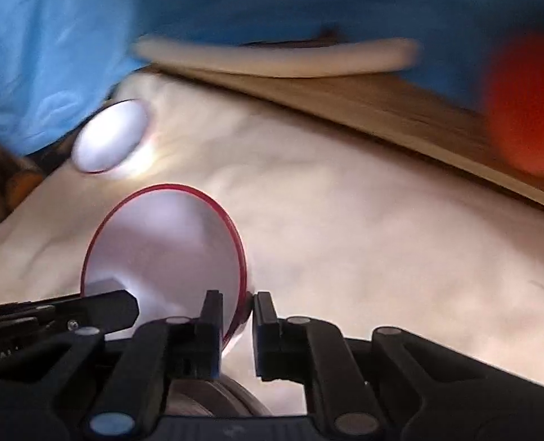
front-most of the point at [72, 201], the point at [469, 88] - The point at [469, 88]
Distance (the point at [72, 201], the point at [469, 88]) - 13 inches
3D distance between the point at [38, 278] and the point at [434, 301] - 12 inches
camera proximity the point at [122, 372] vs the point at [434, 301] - The point at [122, 372]
